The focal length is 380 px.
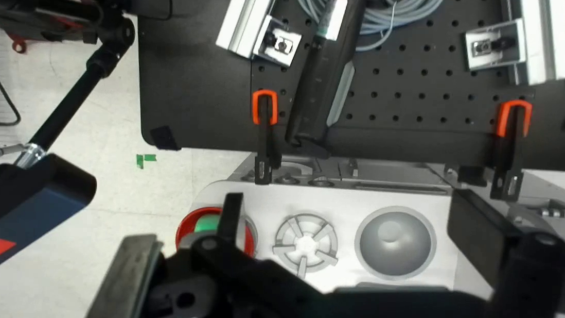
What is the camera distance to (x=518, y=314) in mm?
79

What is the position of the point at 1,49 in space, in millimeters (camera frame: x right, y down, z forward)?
(-953, -372, 1291)

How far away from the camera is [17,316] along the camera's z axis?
1.527 m

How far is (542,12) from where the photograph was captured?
35.9 centimetres

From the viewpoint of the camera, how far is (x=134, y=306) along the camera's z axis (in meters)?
0.086

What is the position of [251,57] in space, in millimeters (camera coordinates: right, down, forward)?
(-34, -110, 414)

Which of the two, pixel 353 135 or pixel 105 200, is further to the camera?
pixel 105 200

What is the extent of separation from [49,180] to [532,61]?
0.420 m

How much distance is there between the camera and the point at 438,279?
0.774 meters

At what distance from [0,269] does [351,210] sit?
1492 millimetres

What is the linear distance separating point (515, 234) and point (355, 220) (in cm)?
66.4

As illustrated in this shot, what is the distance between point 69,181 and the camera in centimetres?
23.8

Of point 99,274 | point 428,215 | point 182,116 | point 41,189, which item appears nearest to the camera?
point 41,189

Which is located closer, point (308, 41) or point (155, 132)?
point (308, 41)

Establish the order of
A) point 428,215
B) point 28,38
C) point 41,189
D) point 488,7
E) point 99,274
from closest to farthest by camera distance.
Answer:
point 41,189 → point 488,7 → point 428,215 → point 28,38 → point 99,274

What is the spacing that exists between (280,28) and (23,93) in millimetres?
1271

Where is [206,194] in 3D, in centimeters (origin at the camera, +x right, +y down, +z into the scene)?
(-16.1, 7.5, 79.5)

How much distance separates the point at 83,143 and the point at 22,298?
726mm

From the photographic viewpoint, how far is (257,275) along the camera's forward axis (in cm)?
9.1

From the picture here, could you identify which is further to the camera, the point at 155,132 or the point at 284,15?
the point at 155,132

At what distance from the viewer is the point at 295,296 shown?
8.4cm

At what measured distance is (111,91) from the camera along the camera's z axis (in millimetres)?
1277

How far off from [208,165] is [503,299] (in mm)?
1239
